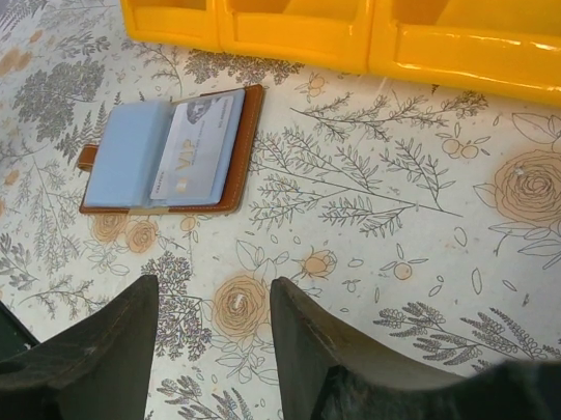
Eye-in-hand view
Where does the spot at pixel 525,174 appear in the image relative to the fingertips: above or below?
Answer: above
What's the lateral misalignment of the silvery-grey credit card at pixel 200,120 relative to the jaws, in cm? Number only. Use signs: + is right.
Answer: -1.1
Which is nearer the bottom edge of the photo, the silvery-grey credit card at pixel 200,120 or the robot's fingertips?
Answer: the robot's fingertips
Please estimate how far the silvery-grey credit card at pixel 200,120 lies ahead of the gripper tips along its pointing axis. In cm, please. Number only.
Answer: 20.4
